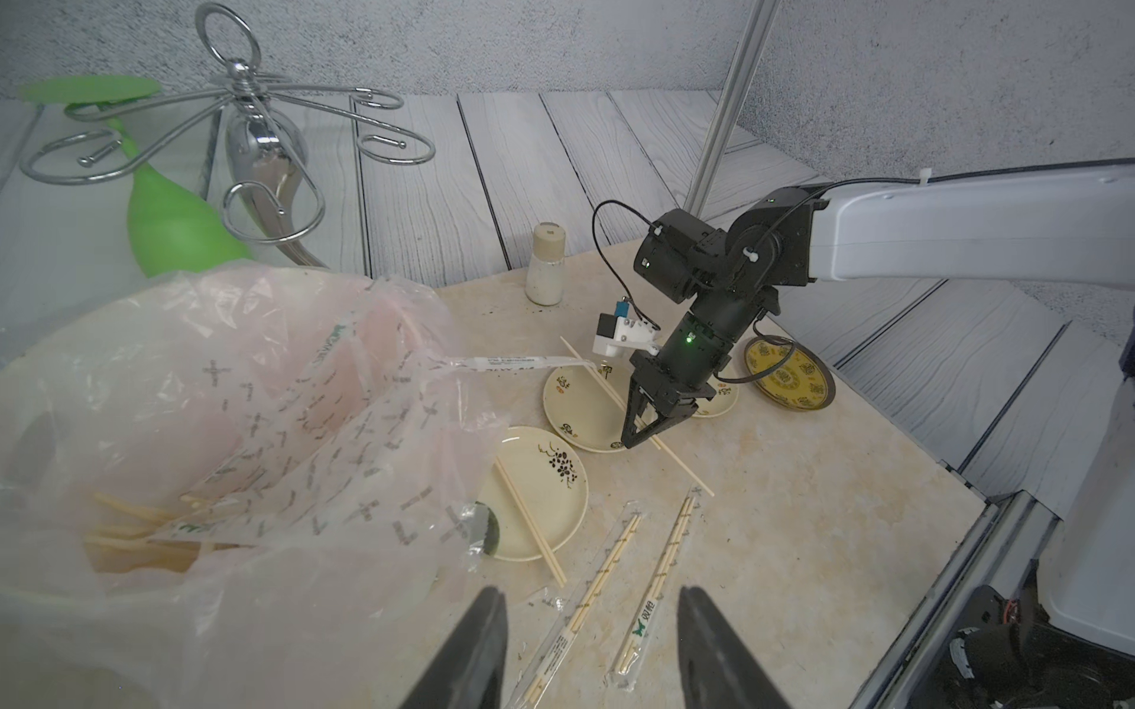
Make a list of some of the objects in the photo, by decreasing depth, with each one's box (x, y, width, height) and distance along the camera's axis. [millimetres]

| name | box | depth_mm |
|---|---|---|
| yellow patterned plate | [745, 335, 90, 76] | 632 |
| glass salt shaker | [525, 222, 41, 83] | 631 |
| white plate | [478, 426, 111, 135] | 455 |
| green plastic object | [107, 118, 145, 159] | 319 |
| translucent plastic bag | [0, 262, 505, 445] | 260 |

